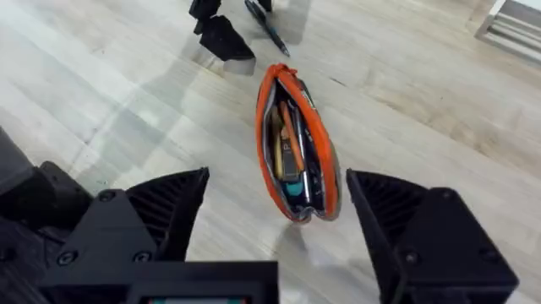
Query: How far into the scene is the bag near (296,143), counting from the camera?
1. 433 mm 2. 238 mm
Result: 1.
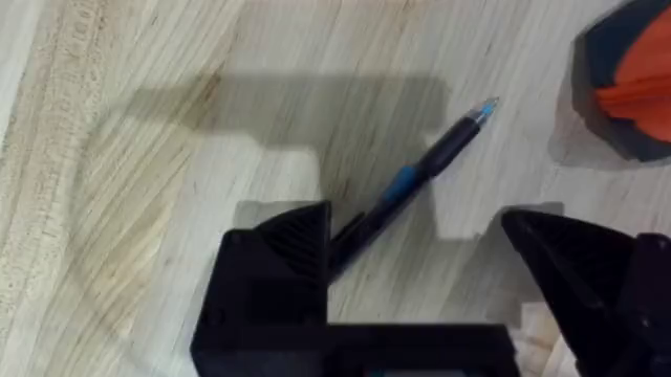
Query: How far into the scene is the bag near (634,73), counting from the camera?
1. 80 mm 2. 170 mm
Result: 2.
